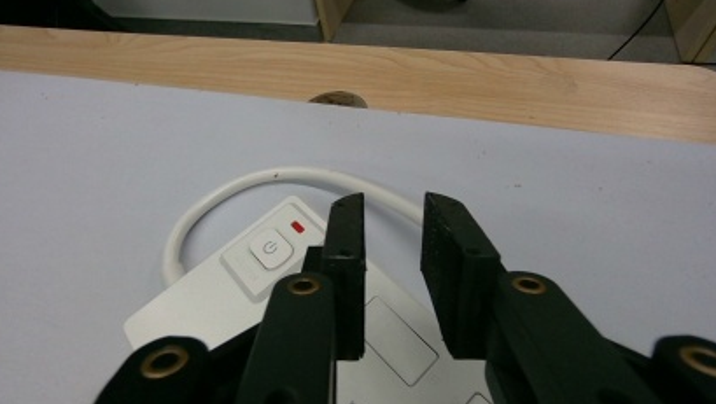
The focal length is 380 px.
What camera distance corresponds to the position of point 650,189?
0.176 metres

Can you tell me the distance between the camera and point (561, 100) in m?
0.247

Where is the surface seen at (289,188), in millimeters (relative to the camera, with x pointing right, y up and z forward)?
(-36, 7, 204)

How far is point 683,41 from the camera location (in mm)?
1177

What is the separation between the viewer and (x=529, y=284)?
2.91 inches

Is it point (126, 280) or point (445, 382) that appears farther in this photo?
point (126, 280)

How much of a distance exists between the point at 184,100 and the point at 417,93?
16.3 centimetres

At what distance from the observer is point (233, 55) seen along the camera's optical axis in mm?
332

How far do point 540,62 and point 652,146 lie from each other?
112 mm

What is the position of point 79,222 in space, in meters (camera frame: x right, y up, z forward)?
(-0.154, -0.012, 0.210)

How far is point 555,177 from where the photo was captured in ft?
0.612

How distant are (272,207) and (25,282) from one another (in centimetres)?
12.8

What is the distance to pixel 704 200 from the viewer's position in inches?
6.66

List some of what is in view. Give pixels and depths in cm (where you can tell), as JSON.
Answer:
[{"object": "cable", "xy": [254, 182]}, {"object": "power button", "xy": [270, 249], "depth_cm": 15.2}, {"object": "strip", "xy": [193, 313], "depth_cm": 14.2}]

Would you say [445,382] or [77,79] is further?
[77,79]

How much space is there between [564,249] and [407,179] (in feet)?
0.262

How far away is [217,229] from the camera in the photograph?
193 mm

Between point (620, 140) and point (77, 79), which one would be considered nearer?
point (620, 140)
